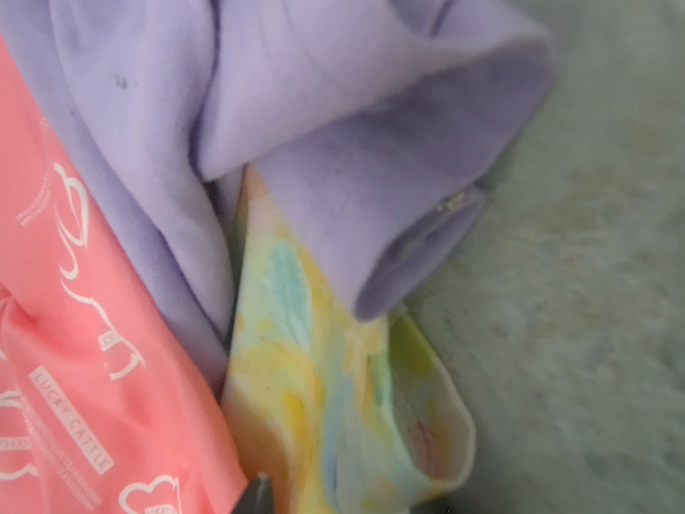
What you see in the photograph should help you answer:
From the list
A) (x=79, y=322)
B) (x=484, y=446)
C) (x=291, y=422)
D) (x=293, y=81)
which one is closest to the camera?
(x=293, y=81)

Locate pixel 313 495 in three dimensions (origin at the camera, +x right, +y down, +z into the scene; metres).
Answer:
(-0.007, 0.054, 0.111)

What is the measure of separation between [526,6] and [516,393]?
5.8cm

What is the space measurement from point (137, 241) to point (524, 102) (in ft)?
0.322

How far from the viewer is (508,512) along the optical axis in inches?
3.22

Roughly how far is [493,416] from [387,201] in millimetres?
42

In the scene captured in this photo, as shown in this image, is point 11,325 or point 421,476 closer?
point 421,476

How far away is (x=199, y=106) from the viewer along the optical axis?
0.294 feet

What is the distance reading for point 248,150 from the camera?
8.5 cm

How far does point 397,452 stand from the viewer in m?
0.074

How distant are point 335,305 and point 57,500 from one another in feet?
0.420

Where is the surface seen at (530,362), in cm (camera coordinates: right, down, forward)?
(3.1, 1.6, 7.4)

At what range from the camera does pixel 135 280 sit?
0.406 ft

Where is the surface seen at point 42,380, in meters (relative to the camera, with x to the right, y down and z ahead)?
(-0.101, 0.039, 0.154)

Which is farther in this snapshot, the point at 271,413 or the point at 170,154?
the point at 271,413

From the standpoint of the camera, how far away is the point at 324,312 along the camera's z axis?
11.1 centimetres

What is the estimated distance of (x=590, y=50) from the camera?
6.1 cm

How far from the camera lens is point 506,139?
0.071 meters

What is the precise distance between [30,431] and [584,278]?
0.176 meters

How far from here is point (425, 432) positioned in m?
0.079

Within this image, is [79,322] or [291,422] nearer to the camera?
[291,422]

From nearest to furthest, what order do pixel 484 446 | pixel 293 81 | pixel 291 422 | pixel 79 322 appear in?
pixel 293 81 → pixel 484 446 → pixel 291 422 → pixel 79 322

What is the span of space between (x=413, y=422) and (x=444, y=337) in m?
0.017
